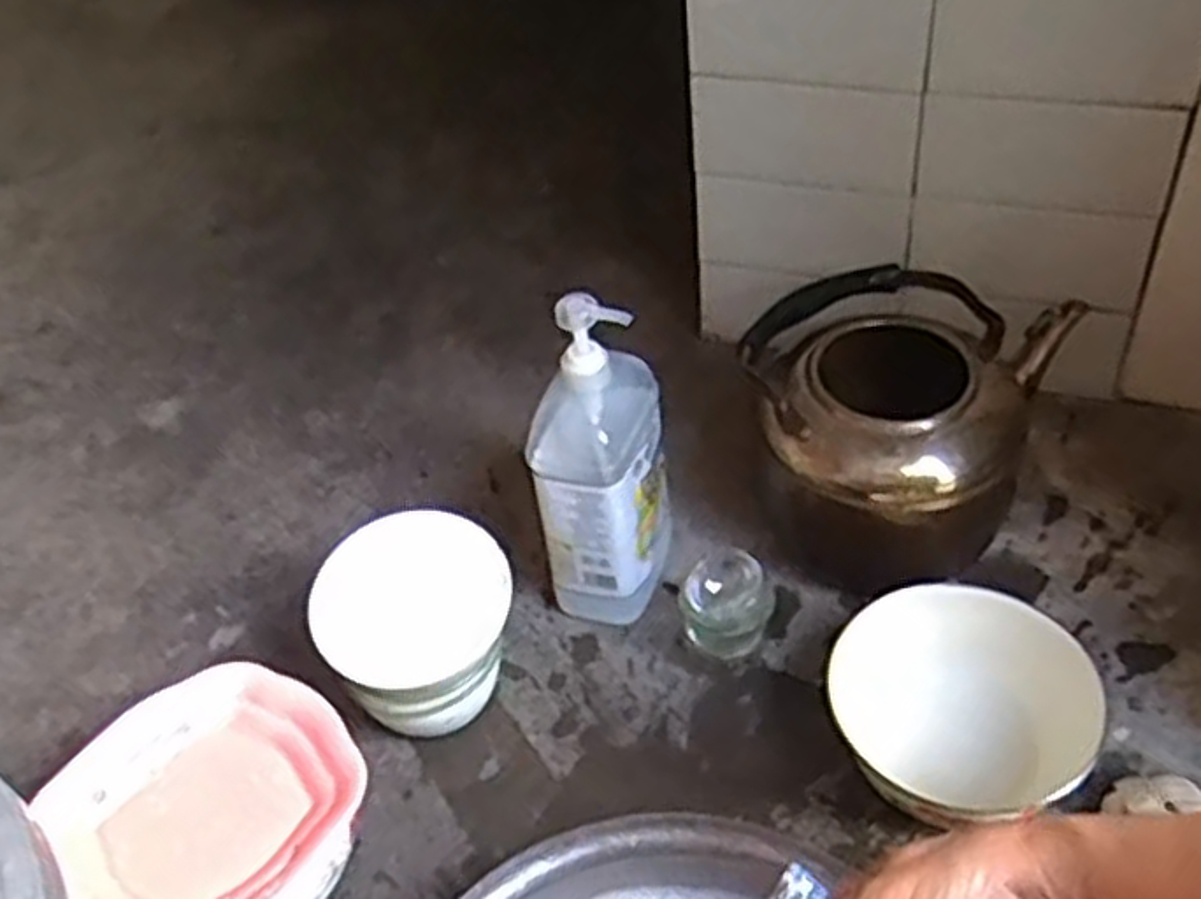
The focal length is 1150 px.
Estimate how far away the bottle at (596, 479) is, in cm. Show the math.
Opposite edges: (580, 291), (609, 624)
True size: about 26.2 cm
Size in the image = sqrt((609 - 580)^2 + (624 - 291)^2) = 334 px
Distance from the camera = focal length * true size / size in the image = 1150 * 26.2 / 334 = 90.2 cm
